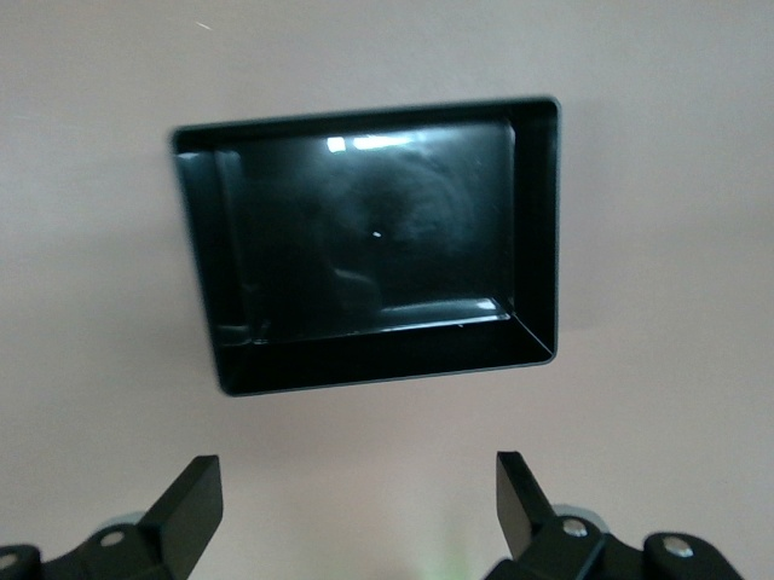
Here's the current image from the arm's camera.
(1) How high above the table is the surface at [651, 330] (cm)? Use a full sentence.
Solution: Relative to the table, the height of the surface at [651, 330] is 0.0cm.
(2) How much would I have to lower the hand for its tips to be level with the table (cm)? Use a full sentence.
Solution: The tool tip's height over the table is 35.4cm.
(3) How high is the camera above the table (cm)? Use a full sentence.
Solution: The camera is 49.5cm above the table.
